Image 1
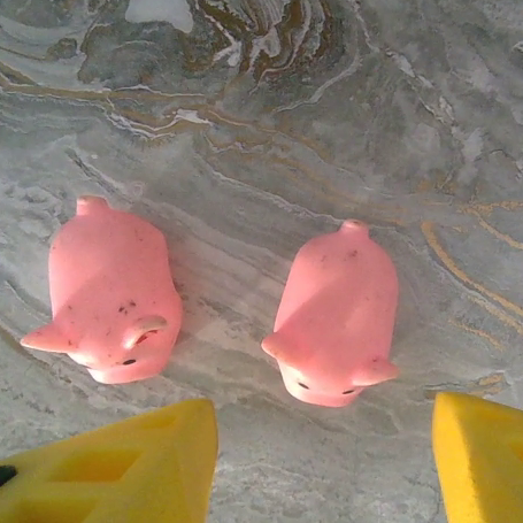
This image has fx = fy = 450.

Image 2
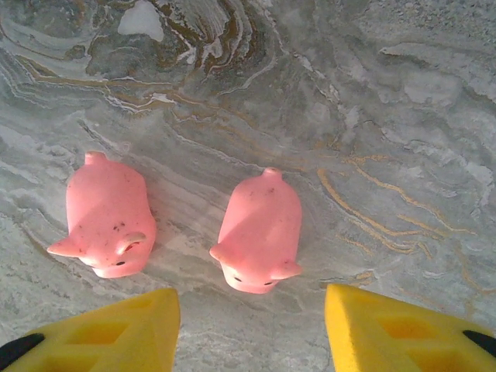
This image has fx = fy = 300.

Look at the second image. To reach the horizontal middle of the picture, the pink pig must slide right.
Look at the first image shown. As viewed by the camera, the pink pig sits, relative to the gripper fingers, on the left.
